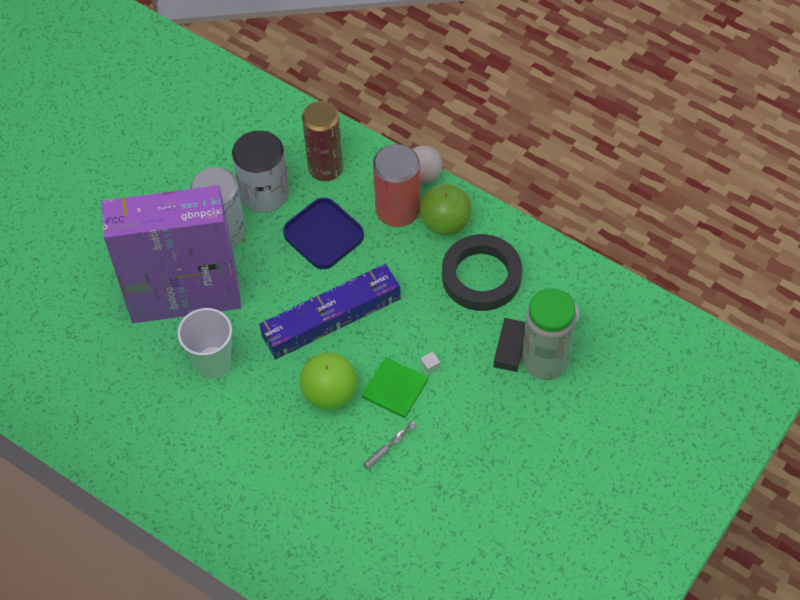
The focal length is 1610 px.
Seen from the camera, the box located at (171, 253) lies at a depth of 2.1 metres.
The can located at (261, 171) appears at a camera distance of 2.3 metres.
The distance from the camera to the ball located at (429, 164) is 2.3 metres.
